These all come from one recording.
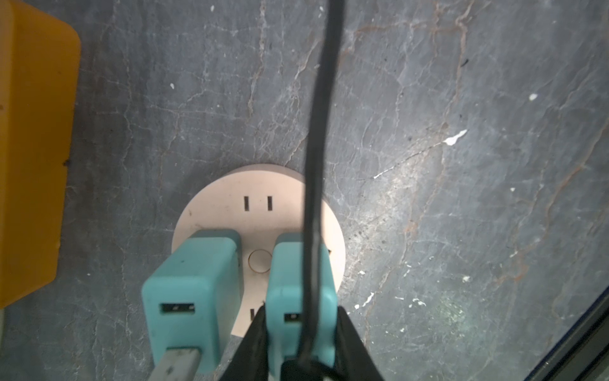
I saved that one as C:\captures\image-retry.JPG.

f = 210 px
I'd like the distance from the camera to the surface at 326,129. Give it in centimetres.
It's roughly 13.7cm from the lens.
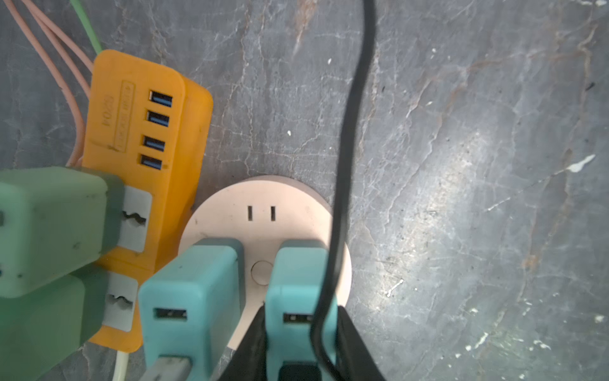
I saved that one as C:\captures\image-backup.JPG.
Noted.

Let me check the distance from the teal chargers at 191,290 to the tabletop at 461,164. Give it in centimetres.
Roughly 16.1cm in a straight line.
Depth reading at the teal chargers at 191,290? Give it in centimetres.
About 7.7cm from the camera.
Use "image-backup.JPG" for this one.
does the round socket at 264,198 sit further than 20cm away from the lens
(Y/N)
N
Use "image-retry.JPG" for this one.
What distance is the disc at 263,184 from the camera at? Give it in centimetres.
It's 11.4cm away.
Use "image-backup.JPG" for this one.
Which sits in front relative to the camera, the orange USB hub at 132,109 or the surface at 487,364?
The orange USB hub at 132,109.
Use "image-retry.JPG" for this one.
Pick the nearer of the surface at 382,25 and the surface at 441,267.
The surface at 382,25 is closer.
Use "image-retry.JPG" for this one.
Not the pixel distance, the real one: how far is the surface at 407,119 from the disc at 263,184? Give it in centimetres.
Approximately 10.1cm.
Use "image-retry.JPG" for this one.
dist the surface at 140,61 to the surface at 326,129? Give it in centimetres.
Looks like 11.6cm.
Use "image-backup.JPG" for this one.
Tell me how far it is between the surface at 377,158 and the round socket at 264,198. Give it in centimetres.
Estimated: 7.7cm.
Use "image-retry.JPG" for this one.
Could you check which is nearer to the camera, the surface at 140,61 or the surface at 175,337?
The surface at 175,337, I think.
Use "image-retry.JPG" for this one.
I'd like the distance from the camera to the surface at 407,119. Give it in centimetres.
It's 13.8cm away.
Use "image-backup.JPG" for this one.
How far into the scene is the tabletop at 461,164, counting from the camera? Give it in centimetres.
About 13.5cm.
